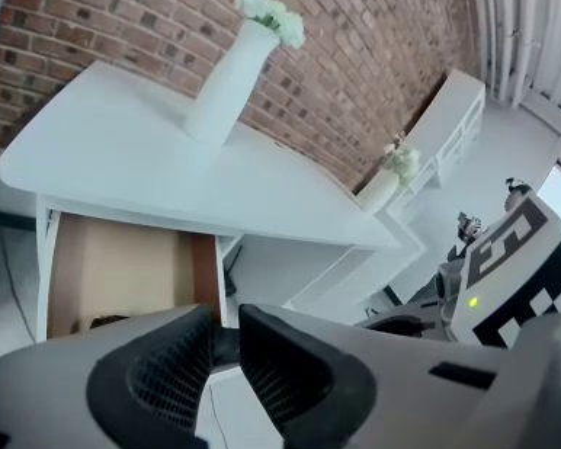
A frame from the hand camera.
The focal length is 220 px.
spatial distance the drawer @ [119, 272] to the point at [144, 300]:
7.1 cm
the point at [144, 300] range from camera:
35.8 cm
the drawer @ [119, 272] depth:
33.5 cm
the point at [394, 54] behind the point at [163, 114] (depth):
62.9 cm
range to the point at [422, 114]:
162.2 cm
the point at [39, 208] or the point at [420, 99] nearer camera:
The point at [39, 208]
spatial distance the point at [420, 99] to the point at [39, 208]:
210.5 cm
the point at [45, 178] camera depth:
11.3 cm
